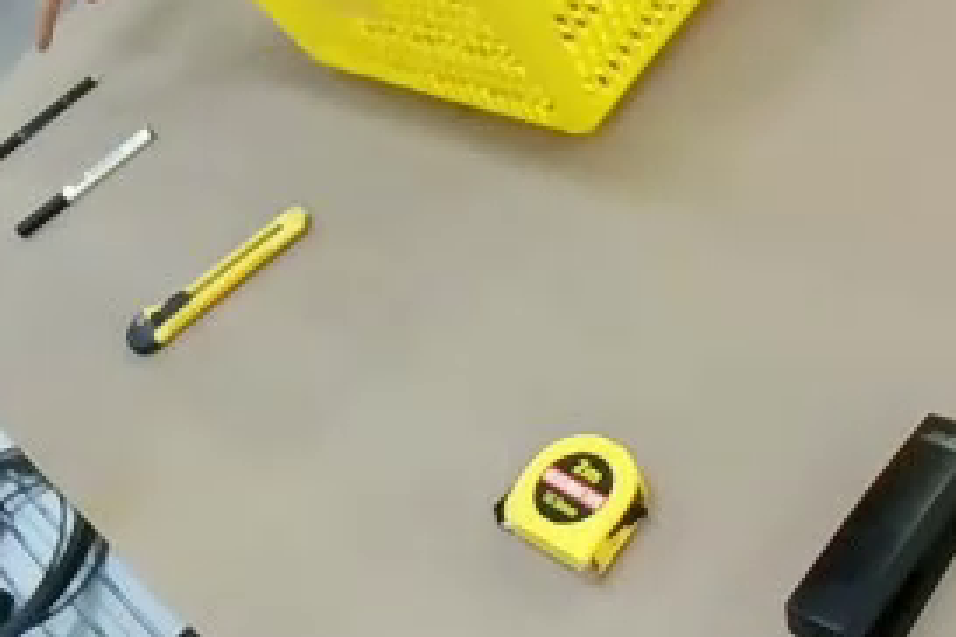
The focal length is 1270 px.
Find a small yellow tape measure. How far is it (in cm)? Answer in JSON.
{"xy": [576, 505], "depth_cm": 56.6}
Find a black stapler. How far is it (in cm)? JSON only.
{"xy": [884, 558], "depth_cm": 45.8}
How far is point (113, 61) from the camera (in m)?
1.107
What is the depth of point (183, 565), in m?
0.686
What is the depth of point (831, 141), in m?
0.659
